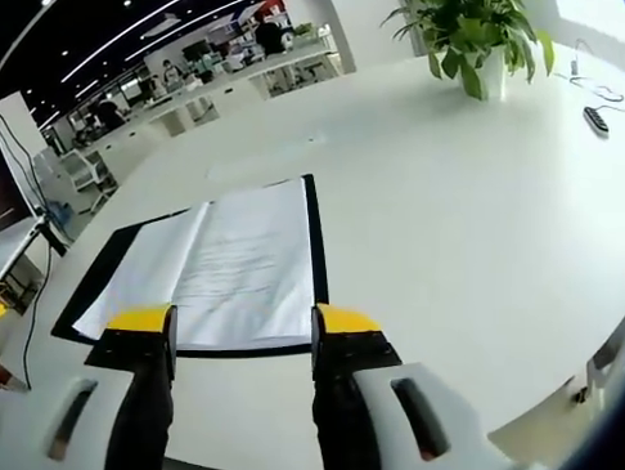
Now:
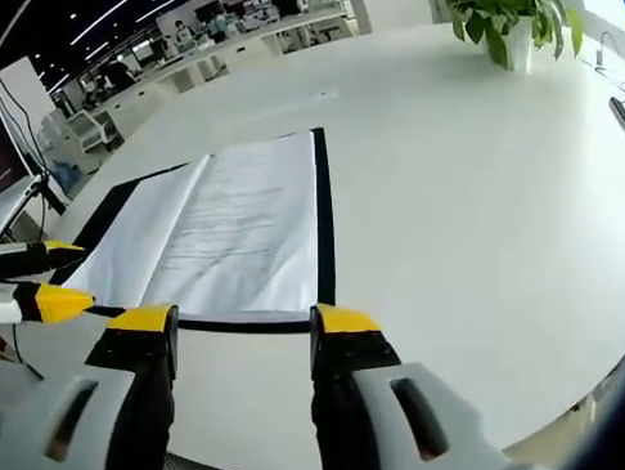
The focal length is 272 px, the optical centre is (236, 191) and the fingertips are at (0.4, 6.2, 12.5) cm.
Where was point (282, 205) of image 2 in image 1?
[281, 247]
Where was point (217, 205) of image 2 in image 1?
[221, 249]
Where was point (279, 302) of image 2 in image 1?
[282, 329]
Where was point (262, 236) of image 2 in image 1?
[265, 275]
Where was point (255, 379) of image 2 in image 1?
[265, 394]
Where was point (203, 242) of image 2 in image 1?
[211, 283]
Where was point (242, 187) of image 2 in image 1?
[243, 232]
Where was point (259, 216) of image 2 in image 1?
[261, 258]
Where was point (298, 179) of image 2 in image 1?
[294, 223]
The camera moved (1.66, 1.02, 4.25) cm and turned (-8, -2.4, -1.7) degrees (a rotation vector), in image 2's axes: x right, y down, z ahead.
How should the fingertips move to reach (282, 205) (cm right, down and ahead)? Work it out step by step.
Match in image 1: (281, 247)
Lens distortion: small
Without the rotation = (281, 247) rotated by (8, 2.4, 1.7) degrees = (291, 210)
Parallax in x = 291 - 282 = 9 px, too small to triangulate
Depth by eye ≈ 30.0 cm
Right of the camera = (x - centre x) · depth / focal length = (282 - 236) · 30.0 / 272 = 5.1 cm
Down from the camera = (y - centre y) · depth / focal length = (205 - 191) · 30.0 / 272 = 1.5 cm
Offset = (right, down, depth) - fingertips = (5.1, 1.5, 30.0) - (0.4, 6.2, 12.5) = (4.7, -4.7, 17.5) cm
Would closing now pinch that exact spot? no
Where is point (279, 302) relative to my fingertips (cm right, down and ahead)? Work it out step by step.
Match in image 1: (282, 329)
Lens distortion: too large to triangulate
Depth by eye ≈ 20.2 cm
Right of the camera ≈ 3.4 cm
Down from the camera ≈ 8.9 cm
Offset = (right, down, depth) - fingertips = (3.4, 8.9, 20.2) - (0.4, 6.2, 12.5) = (3.0, 2.7, 7.7) cm
Would closing now pinch that exact spot? no
